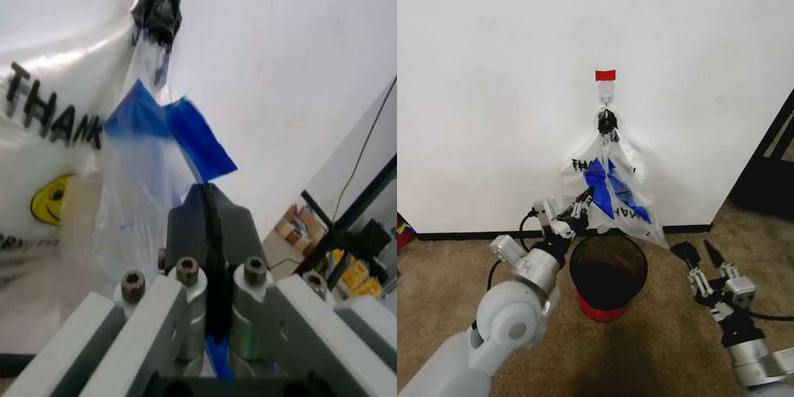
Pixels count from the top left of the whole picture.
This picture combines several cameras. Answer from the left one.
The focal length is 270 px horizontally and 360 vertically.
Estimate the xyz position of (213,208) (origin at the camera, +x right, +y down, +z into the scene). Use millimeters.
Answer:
(7, 3, 115)

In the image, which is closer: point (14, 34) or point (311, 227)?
point (14, 34)

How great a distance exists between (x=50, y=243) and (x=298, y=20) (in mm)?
451

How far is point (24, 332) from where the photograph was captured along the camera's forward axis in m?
0.467

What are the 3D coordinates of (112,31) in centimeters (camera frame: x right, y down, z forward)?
(-9.7, -14.1, 29.6)

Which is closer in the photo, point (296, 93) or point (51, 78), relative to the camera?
point (51, 78)

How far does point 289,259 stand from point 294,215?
0.830 m

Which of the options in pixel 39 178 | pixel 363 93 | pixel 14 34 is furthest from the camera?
pixel 363 93

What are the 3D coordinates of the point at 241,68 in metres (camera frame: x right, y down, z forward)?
(0.067, -0.151, 0.420)

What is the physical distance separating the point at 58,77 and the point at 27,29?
0.046 m

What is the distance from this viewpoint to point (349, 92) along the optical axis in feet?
1.862

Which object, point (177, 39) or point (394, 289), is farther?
point (394, 289)

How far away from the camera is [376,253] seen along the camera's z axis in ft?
14.445

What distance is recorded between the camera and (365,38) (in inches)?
20.14

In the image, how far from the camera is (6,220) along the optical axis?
0.300 metres

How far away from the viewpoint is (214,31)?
37.0 centimetres

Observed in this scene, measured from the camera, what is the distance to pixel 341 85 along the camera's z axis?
54.8cm

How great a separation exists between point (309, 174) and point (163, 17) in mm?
484

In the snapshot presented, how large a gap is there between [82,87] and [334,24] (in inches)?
16.39

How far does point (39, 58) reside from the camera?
26.5 centimetres

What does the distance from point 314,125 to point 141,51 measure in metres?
0.410

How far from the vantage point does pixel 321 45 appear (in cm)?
47.3

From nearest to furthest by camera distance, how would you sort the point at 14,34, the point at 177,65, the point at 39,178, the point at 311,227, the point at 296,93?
the point at 14,34 → the point at 39,178 → the point at 177,65 → the point at 296,93 → the point at 311,227
